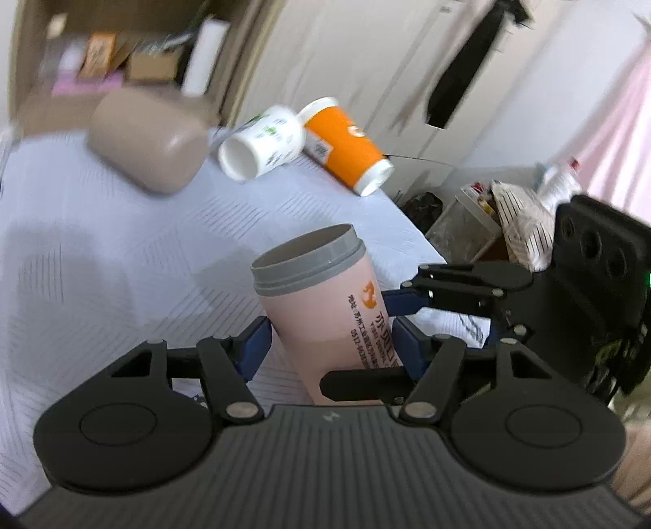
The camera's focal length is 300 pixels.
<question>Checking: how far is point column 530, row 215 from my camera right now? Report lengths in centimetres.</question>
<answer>60.4 cm.</answer>
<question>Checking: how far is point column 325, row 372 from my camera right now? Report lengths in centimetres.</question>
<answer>14.4 cm.</answer>
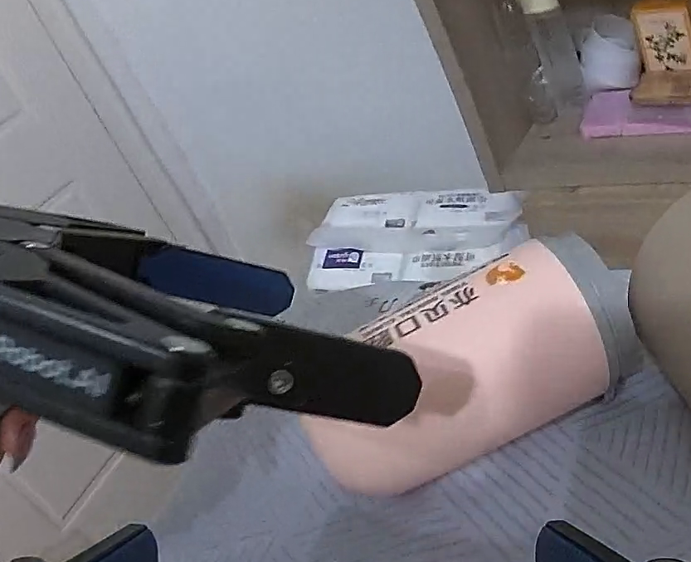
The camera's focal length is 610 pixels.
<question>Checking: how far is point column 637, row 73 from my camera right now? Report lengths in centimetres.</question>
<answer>62.4 cm.</answer>
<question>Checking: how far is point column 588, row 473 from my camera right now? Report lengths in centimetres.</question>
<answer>19.2 cm.</answer>
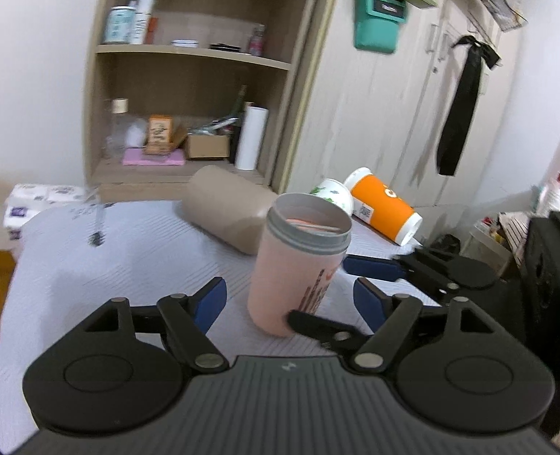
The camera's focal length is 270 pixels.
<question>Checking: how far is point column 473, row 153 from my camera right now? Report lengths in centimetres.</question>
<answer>98.7 cm.</answer>
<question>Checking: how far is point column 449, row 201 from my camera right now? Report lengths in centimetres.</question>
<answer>110.2 cm.</answer>
